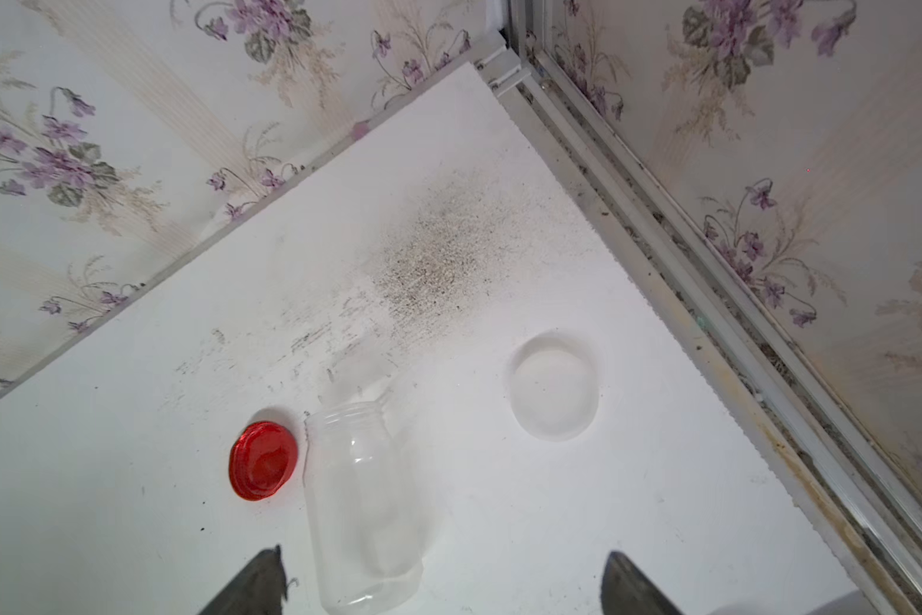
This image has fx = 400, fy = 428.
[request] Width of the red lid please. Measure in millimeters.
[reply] ~60 millimetres
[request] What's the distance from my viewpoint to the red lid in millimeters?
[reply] ~366 millimetres
